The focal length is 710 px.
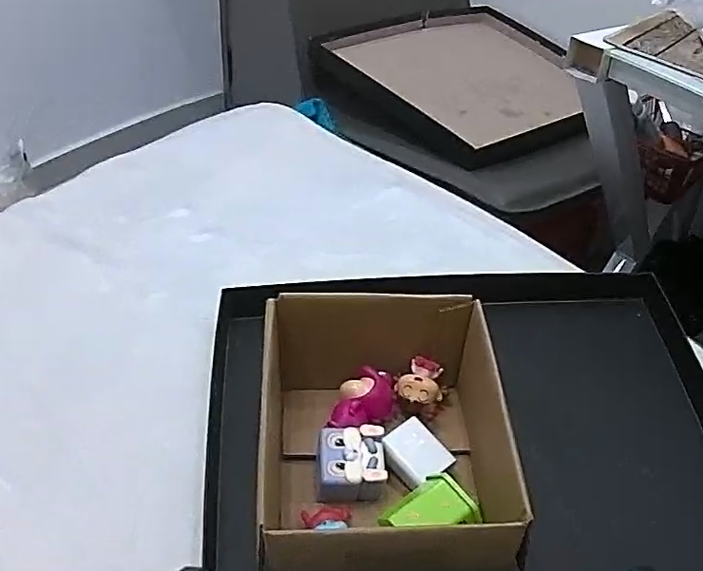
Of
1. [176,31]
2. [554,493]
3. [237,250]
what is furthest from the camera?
[176,31]

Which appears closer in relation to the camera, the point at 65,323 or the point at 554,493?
the point at 554,493

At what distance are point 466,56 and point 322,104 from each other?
289mm

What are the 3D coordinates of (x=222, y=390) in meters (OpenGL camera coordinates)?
(-0.108, -0.086, -0.580)

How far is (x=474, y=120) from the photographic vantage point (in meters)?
1.002

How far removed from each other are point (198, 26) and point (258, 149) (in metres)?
1.165

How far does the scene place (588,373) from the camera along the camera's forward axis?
60.1 centimetres

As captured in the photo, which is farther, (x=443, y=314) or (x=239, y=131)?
(x=239, y=131)

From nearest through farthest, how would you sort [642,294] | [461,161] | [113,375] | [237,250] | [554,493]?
1. [554,493]
2. [113,375]
3. [642,294]
4. [237,250]
5. [461,161]

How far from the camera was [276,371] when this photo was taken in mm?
527

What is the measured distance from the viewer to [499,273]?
64.7 centimetres

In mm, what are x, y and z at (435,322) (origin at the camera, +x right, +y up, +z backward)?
(63, -28, -535)

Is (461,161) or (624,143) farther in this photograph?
(461,161)

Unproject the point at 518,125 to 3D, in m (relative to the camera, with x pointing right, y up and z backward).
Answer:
(0.240, 0.242, -1.015)

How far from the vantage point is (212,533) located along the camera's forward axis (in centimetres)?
46.1

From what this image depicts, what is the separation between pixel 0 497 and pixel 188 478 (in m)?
0.158

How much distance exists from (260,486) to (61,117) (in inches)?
63.43

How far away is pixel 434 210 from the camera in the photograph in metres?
0.796

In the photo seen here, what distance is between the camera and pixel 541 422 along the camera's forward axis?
559 millimetres

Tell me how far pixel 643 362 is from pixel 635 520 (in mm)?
177

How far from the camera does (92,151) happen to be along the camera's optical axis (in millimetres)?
1824

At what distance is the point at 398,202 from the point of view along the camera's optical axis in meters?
0.812

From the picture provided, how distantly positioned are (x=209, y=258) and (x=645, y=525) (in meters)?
0.498
